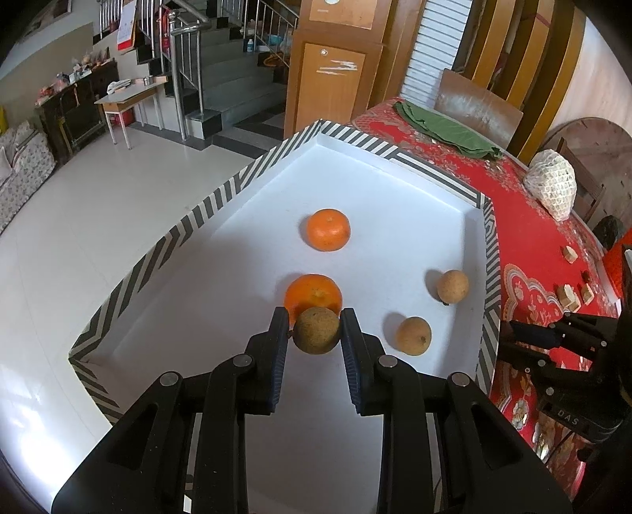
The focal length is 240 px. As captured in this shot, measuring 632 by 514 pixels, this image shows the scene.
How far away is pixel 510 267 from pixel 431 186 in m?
0.137

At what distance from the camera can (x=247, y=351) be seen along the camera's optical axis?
3.42 inches

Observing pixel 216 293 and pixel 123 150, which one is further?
pixel 123 150

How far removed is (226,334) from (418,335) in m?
0.119

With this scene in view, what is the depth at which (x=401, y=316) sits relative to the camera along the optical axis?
0.163 m

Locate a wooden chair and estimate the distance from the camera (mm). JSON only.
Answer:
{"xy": [478, 106], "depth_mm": 692}

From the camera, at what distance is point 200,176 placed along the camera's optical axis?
137.7 centimetres

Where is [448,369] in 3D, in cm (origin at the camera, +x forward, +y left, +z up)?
(14.0, -9.6, -7.9)

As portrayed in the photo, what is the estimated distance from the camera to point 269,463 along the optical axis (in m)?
0.098

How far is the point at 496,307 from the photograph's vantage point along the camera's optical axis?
0.138 m

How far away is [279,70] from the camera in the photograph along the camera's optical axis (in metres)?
2.229

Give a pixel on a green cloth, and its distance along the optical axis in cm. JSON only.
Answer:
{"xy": [446, 130], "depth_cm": 38.2}

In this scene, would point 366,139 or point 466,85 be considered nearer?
point 366,139

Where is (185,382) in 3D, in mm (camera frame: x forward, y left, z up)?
(69, 45, -44)

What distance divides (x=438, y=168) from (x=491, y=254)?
4.46 inches

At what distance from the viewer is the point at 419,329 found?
0.446 feet

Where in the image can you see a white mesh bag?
(553, 189)

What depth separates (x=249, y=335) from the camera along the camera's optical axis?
0.465 ft

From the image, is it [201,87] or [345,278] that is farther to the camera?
[201,87]

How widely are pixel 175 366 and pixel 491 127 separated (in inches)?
47.53
